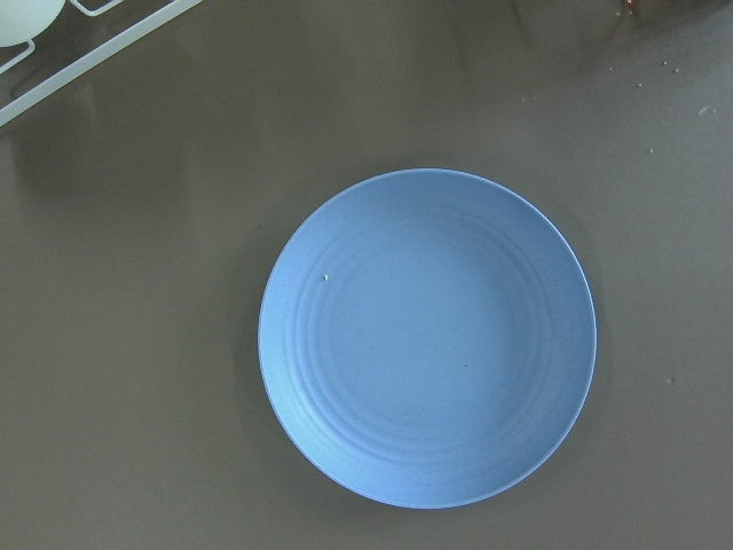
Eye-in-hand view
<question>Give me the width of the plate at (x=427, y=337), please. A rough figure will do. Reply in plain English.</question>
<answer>Around 9 inches across.</answer>
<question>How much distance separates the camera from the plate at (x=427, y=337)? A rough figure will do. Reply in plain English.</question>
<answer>Close to 15 inches.</answer>
